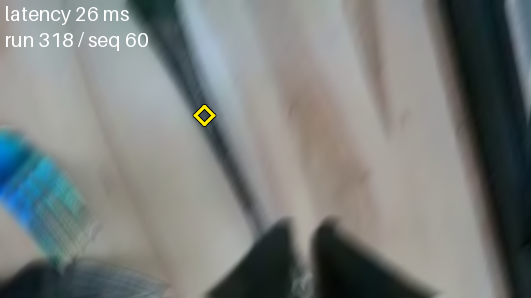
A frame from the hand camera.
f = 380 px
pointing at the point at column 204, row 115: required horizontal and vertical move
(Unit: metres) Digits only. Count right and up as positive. -0.038, +0.019
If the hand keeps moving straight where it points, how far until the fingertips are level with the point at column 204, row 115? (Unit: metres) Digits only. 0.077
